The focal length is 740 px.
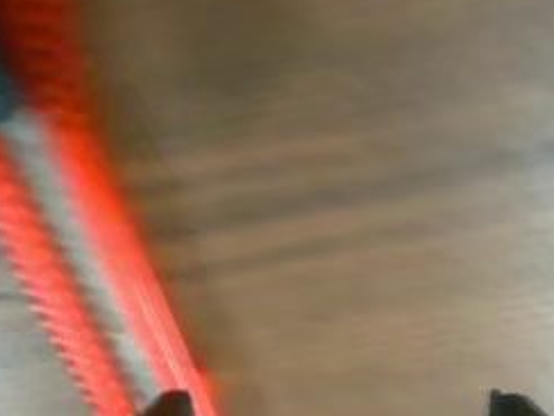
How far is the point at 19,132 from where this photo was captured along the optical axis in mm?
145

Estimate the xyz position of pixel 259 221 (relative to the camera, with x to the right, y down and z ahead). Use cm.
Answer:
(-0.3, 0.3, 14.9)

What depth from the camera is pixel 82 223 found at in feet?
0.50

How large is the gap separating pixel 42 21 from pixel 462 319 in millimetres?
100

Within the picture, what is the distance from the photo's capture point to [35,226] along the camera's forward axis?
15.5cm

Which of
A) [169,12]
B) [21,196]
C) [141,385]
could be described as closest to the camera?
[169,12]

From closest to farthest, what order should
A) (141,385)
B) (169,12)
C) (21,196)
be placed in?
(169,12), (21,196), (141,385)

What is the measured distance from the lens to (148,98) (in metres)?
0.14

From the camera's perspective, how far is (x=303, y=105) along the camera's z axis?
0.445 feet

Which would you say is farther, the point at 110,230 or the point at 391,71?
the point at 110,230

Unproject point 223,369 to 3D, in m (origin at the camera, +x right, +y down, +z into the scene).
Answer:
(-0.011, 0.035, 0.168)

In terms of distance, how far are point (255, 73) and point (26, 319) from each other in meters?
0.08

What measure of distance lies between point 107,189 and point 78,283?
24 mm

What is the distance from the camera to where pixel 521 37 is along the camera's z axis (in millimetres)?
125

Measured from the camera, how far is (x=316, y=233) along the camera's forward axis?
148 mm

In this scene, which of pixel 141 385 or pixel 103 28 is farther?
pixel 141 385

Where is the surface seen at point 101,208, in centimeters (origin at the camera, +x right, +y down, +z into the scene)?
(-3.4, 0.0, 15.0)

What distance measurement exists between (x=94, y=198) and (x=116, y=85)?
0.080 feet

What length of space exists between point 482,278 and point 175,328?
66 millimetres

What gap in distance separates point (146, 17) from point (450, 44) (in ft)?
0.18

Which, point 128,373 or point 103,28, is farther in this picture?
point 128,373

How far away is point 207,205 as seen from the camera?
148mm

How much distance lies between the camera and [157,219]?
151 mm
